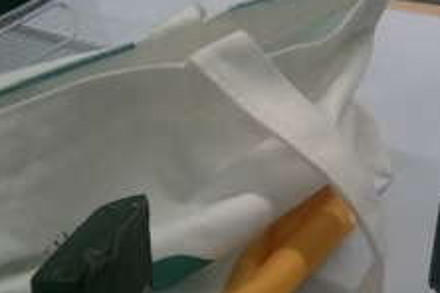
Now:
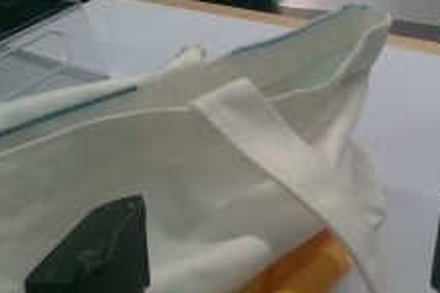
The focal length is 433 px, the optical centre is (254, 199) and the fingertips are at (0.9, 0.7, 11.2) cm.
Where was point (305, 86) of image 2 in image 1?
[305, 41]
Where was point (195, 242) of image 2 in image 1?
[197, 204]
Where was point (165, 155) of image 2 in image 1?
[162, 112]
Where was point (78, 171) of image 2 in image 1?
[76, 130]
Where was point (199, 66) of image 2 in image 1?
[197, 23]
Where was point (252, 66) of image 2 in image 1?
[252, 23]
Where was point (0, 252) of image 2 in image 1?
[4, 211]
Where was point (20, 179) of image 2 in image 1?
[20, 137]
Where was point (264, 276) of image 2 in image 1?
[267, 232]
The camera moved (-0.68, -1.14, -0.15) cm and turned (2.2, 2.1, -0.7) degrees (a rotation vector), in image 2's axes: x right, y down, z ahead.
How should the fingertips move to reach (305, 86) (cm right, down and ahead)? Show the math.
Match in image 1: (305, 41)
Lens distortion: small, but there's too little parallax to triangulate reliably
Depth by eye ≈ 22.4 cm
Right of the camera = (x - centre x) · depth / focal length = (305 - 254) · 22.4 / 433 = 2.6 cm
Down from the camera = (y - centre y) · depth / focal length = (86 - 199) · 22.4 / 433 = -5.8 cm
Offset = (right, down, depth) - fingertips = (2.6, -5.8, 22.4) - (0.9, 0.7, 11.2) = (1.7, -6.5, 11.2) cm
Between the fingers? no
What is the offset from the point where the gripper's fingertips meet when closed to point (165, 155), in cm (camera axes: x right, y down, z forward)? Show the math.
Match in image 1: (162, 112)
Lens distortion: small
Corrected for the turn = (162, 112) rotated by (-2.2, -2.1, 0.7) degrees = (147, 127)
Disparity in y = 127 - 155 = -28 px
Pixels from centre = 127 - 199 = -72 px
Depth = (focal length · move down - pixels from centre · move ahead) / disparity = (433 · (-1.14) - (-72) · (-0.15)) / (-28) = (-493.62 - 10.8) / (-28) = -504.42 / (-28) = 18.0 cm
Right of the camera = (x - centre x) · depth / focal length = (165 - 254) · 18.0 / 433 = -3.7 cm
Down from the camera = (y - centre y) · depth / focal length = (155 - 199) · 18.0 / 433 = -1.8 cm
Offset = (right, down, depth) - fingertips = (-3.7, -1.8, 18.0) - (0.9, 0.7, 11.2) = (-4.6, -2.5, 6.8) cm
Between the fingers? no
